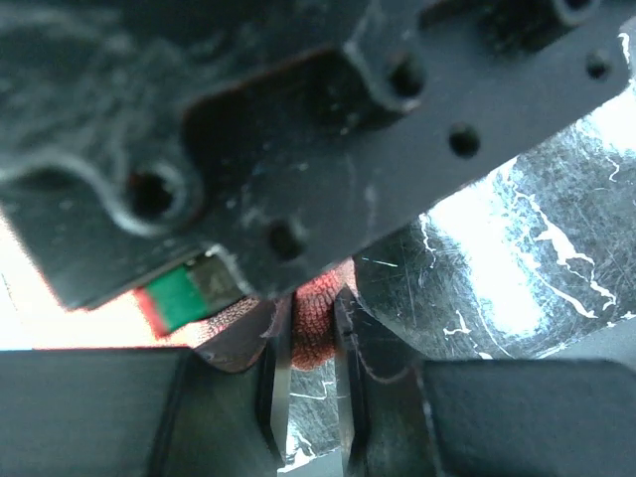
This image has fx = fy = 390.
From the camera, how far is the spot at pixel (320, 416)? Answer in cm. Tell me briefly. Somewhere near 18.0cm.
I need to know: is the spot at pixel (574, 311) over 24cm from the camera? no
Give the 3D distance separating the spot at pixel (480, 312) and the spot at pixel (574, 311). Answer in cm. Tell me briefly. That's roughly 3.6cm.
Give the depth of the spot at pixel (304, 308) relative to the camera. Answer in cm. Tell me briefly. Its depth is about 12.2cm.
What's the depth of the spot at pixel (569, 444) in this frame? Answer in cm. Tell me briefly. Close to 3.0cm.
